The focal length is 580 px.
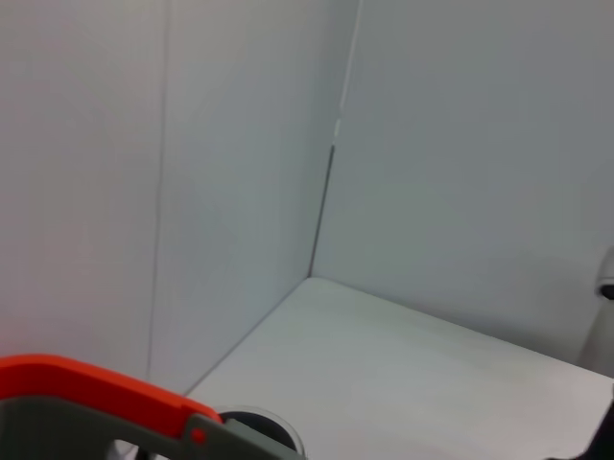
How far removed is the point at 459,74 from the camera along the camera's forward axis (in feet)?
2.315

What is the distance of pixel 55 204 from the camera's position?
0.359 m

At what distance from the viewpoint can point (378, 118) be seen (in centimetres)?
75.3

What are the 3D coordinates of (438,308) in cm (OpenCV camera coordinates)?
(19.4, 10.4, 82.0)

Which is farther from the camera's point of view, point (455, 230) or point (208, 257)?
point (455, 230)

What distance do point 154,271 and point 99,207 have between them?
9.7cm

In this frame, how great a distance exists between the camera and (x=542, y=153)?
2.325 ft

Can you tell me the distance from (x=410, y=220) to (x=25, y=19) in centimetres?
57.2

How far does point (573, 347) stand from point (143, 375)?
22.32 inches

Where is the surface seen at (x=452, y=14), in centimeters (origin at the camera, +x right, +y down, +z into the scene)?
(17.6, -25.5, 68.6)

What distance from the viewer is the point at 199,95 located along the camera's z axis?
462mm

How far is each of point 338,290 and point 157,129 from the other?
464 mm

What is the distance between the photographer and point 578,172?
2.309 feet

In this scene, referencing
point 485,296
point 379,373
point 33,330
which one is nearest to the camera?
point 33,330

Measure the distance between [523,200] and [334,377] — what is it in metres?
0.323

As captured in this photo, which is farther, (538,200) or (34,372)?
(538,200)

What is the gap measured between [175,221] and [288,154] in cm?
21.2

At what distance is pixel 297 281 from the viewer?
2.694ft

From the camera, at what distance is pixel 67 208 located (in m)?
0.369

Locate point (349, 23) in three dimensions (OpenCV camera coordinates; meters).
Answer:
(0.060, -0.256, 0.714)

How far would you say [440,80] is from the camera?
0.714m

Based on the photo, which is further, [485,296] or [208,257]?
[485,296]

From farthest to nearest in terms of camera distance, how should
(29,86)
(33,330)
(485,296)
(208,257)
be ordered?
(485,296), (208,257), (33,330), (29,86)
